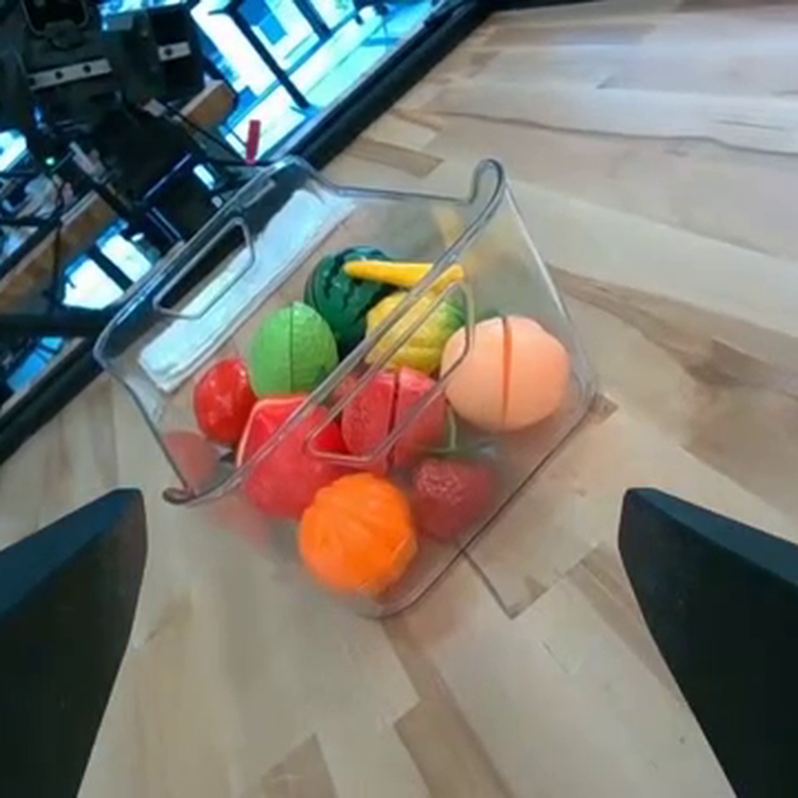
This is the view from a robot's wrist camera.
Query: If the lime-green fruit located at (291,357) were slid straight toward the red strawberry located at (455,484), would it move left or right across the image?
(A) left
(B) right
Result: B
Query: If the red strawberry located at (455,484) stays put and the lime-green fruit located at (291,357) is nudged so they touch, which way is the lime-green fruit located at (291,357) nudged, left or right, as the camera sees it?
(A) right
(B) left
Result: A
